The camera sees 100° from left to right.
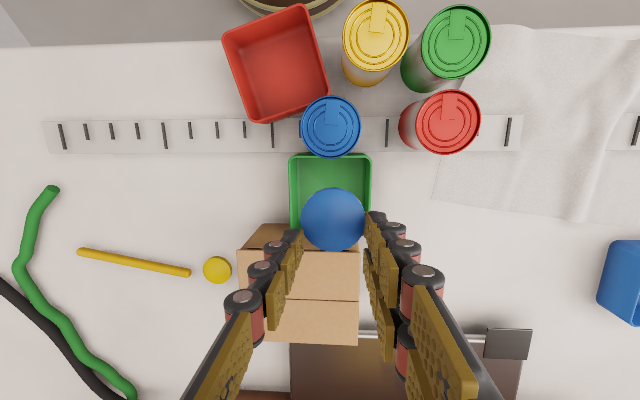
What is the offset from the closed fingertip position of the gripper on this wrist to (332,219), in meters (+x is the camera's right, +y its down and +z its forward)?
(0.000, -0.021, 0.009)

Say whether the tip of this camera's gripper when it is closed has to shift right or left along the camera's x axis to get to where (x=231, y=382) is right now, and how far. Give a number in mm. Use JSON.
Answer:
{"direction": "left", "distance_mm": 34}

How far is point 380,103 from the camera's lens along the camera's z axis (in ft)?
1.131

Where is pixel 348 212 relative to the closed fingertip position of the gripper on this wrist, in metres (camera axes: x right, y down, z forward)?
(0.010, -0.026, 0.007)

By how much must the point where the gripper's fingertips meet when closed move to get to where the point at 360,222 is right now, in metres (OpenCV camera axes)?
(0.018, -0.019, 0.010)

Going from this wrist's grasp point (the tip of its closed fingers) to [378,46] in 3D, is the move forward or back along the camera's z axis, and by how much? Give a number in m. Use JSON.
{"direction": "forward", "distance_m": 0.087}

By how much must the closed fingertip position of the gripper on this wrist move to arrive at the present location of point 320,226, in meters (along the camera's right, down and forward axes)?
(-0.008, -0.016, 0.011)

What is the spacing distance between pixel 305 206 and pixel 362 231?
41 mm

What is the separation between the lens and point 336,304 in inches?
12.07

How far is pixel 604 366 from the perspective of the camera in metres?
0.411

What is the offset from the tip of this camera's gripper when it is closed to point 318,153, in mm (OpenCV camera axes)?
(-10, -82, 114)

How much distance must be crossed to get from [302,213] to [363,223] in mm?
41

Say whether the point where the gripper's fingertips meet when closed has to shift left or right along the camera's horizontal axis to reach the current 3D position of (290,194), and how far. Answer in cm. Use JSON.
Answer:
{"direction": "left", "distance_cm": 4.4}

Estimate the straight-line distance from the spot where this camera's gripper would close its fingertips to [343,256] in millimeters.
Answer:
131

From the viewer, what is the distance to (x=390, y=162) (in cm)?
36.1

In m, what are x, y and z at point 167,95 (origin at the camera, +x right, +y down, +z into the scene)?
(-0.204, -0.140, 0.360)

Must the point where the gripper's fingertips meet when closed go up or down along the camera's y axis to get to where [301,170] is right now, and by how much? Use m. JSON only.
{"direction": "up", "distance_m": 0.074}

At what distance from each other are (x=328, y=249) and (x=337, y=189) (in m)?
0.042

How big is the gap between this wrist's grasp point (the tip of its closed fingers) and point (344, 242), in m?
0.016

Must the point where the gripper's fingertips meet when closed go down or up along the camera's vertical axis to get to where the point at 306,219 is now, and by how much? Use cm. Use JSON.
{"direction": "up", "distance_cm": 2.1}
